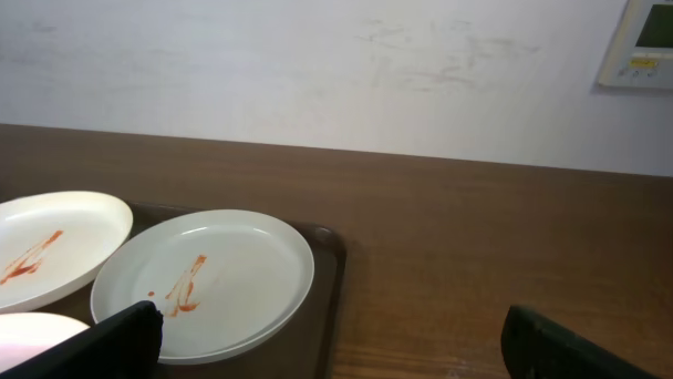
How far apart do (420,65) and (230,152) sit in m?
0.332

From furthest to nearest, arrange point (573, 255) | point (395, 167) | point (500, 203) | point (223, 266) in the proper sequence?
point (395, 167) → point (500, 203) → point (573, 255) → point (223, 266)

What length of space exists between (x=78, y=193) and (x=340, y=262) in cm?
32.0

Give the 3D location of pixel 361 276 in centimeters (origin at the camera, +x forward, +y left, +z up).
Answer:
(35.6, -2.4, -8.6)

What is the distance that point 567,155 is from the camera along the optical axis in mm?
599

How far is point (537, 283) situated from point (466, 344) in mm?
122

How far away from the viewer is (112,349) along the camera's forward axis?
0.242ft

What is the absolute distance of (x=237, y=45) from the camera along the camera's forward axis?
558mm

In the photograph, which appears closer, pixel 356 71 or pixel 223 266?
pixel 223 266

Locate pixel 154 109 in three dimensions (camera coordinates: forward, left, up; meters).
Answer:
(0.621, 0.320, 0.141)

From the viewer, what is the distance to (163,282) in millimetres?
327

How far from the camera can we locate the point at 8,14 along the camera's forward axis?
56.4 centimetres

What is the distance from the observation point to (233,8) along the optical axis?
1.745ft

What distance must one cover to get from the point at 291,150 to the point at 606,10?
1.630 ft

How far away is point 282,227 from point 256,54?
1.029 ft

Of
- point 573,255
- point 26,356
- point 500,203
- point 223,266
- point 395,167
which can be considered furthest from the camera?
point 395,167

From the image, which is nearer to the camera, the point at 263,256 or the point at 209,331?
the point at 209,331

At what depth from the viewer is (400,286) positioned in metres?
0.346

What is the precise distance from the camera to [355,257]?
0.379 metres

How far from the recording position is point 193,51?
1.862ft

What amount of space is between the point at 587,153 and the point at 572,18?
218 millimetres

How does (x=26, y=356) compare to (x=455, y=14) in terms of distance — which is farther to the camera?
(x=455, y=14)

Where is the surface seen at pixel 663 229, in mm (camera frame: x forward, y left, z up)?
(460, -416, -51)
